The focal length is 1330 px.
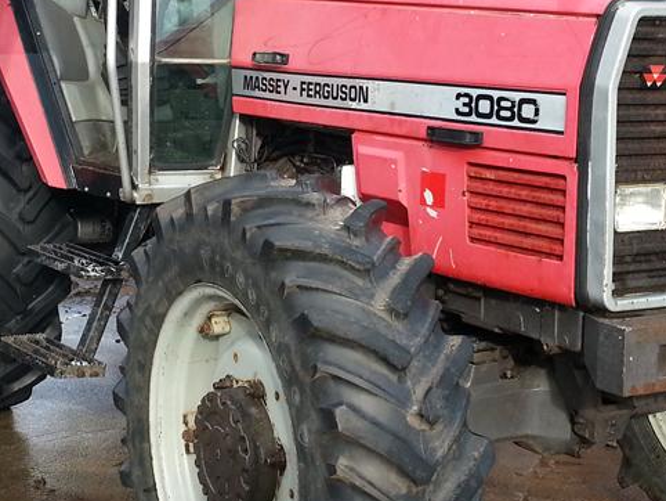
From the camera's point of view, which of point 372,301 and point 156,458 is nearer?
point 372,301

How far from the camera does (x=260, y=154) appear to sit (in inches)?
158

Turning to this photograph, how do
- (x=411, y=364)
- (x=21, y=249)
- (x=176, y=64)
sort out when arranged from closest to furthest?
1. (x=411, y=364)
2. (x=176, y=64)
3. (x=21, y=249)

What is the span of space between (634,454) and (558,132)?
63.0 inches

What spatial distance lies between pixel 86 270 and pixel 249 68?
0.97m

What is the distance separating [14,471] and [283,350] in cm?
217

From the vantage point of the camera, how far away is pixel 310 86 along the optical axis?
361cm

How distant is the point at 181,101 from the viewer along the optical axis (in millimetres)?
4005

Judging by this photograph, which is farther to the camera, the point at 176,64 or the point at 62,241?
the point at 62,241

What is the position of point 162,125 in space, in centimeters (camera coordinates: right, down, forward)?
(-51, -38, 400)

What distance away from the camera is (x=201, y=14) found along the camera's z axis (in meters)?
3.97

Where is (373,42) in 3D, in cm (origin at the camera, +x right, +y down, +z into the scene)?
(10, -53, 339)

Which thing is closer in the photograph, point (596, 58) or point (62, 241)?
point (596, 58)

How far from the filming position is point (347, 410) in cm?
273

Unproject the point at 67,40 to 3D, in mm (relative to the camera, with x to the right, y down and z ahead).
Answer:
(-913, -718, 4534)

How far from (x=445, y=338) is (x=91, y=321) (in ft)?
5.99

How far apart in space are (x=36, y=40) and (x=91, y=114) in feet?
1.14

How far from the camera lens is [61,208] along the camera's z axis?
495 centimetres

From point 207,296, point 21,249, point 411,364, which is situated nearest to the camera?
point 411,364

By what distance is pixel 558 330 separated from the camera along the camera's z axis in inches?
123

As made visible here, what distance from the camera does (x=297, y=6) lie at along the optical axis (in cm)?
366

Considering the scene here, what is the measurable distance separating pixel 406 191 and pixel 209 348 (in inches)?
25.4

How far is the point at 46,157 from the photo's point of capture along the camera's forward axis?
4559 mm
